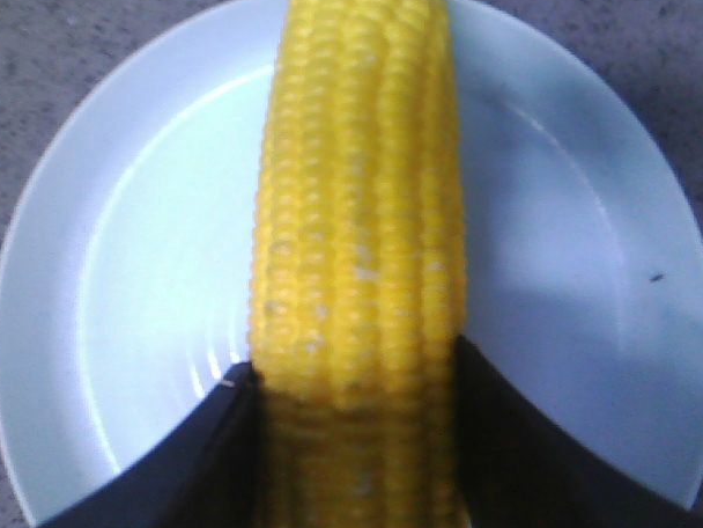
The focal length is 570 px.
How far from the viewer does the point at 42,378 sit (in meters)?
0.165

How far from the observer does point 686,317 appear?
13.0 cm

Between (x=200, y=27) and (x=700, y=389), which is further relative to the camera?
(x=200, y=27)

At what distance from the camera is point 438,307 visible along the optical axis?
0.359 ft

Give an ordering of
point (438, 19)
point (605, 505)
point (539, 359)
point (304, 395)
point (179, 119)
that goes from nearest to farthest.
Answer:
point (605, 505) < point (304, 395) < point (438, 19) < point (539, 359) < point (179, 119)

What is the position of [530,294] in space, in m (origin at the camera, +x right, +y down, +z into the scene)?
(0.046, 0.008, 0.148)

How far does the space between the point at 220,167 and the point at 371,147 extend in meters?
0.074

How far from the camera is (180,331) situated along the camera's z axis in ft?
0.553

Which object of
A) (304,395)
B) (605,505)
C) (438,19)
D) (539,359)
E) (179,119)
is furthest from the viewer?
(179,119)

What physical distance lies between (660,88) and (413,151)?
8.2 centimetres

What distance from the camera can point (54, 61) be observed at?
0.186 metres

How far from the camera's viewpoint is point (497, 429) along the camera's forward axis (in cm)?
9.3

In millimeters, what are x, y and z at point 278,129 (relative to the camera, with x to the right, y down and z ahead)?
(-15, -27, 114)

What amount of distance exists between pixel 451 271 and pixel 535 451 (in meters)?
0.041

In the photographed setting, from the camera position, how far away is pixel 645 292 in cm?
13.6

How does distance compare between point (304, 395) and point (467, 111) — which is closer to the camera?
point (304, 395)

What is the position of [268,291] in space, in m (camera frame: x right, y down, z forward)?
(-0.015, 0.005, 0.106)

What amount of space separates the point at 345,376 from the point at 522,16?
11.6 centimetres

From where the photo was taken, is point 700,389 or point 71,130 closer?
point 700,389

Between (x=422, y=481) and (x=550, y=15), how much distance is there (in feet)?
0.443

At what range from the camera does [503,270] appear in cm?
15.0

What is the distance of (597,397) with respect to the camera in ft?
0.468

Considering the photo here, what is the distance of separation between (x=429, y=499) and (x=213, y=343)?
110 mm
